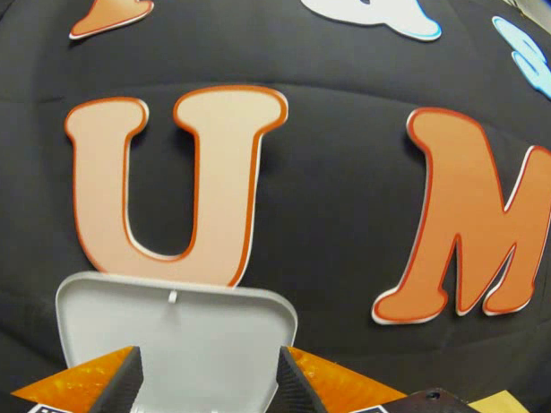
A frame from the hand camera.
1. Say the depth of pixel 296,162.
31.8cm
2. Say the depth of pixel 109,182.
32.1cm
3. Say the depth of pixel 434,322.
33.5cm
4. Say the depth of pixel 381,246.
32.4cm
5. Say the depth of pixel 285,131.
31.5cm
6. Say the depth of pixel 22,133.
31.4cm
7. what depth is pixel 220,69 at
31.5cm
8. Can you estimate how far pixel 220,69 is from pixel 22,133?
34.2cm
